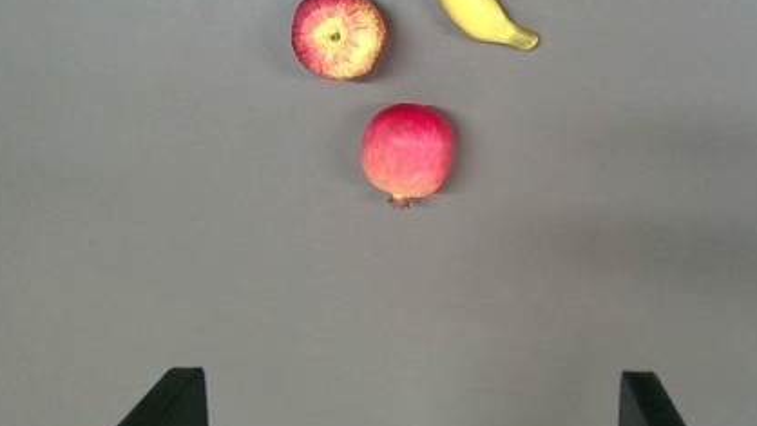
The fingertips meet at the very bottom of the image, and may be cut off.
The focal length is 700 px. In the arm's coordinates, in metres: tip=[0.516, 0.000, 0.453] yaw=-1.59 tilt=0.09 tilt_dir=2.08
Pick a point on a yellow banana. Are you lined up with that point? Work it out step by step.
Yellow banana: pixel (473, 8)
Where the gripper would land: (484, 143)
Offset right in the picture ≈ -0.005 m
Offset up in the picture ≈ 0.115 m
Picture right, in the arm's axes = (cos(yaw), sin(yaw)) = (cos(-1.59), sin(-1.59)) = (-0.019, -1.000)
Picture up, in the arm's axes = (-sin(yaw), cos(yaw)) = (1.000, -0.019)
Move = offset right · picture right + offset up · picture up = -0.005 · (-0.019, -1.000) + 0.115 · (1.000, -0.019) = (0.115, 0.003) m
Target = tip + move = (0.516, 0.000) + (0.115, 0.003) = (0.631, 0.003) m
Distance to move = √(0.115² + 0.003²) = 0.115 m
Lined up (within 0.02 m)? 0.115 ≥ 0.02, so no
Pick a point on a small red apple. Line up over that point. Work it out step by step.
Small red apple: pixel (339, 26)
Where the gripper would land: (484, 143)
Offset right in the picture ≈ -0.109 m
Offset up in the picture ≈ 0.102 m
Picture right, in the arm's axes = (cos(yaw), sin(yaw)) = (cos(-1.59), sin(-1.59)) = (-0.019, -1.000)
Picture up, in the arm's axes = (-sin(yaw), cos(yaw)) = (1.000, -0.019)
Move = offset right · picture right + offset up · picture up = -0.109 · (-0.019, -1.000) + 0.102 · (1.000, -0.019) = (0.104, 0.107) m
Target = tip + move = (0.516, 0.000) + (0.104, 0.107) = (0.620, 0.107) m
Distance to move = √(0.104² + 0.107²) = 0.149 m
Lined up to begin with (within 0.02 m)? 0.149 ≥ 0.02, so no
